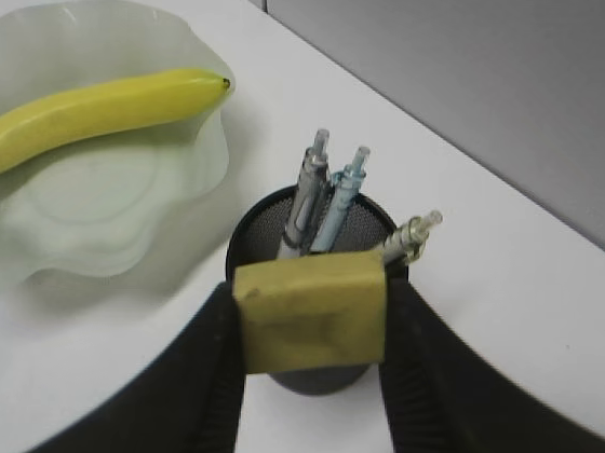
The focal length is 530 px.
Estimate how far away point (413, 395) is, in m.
0.091
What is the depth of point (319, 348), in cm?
11.3
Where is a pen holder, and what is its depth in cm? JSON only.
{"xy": [254, 244], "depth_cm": 25.6}
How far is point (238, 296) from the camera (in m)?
0.110
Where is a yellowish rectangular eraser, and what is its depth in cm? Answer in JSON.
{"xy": [313, 313], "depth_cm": 10.9}
